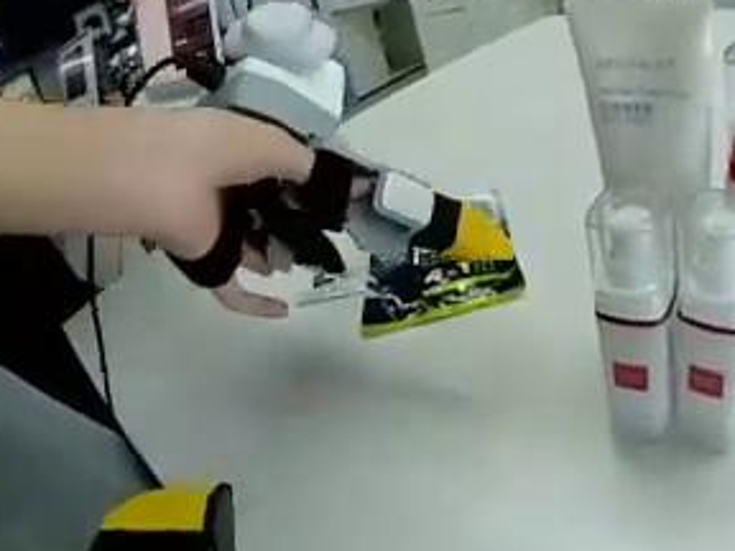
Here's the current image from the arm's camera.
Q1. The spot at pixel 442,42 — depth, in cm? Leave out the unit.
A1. 287.4

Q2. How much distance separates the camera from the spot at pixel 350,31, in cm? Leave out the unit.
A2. 358.5

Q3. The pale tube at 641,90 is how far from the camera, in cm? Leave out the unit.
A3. 17.0

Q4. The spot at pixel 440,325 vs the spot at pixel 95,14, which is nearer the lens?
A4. spot at pixel 440,325

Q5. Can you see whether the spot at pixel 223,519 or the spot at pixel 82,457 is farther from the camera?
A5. spot at pixel 82,457

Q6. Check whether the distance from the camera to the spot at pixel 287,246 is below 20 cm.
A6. No

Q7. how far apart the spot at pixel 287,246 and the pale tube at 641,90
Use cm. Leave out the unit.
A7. 20.5

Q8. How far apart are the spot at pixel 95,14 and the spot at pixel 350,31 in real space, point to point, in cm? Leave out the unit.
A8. 230.8

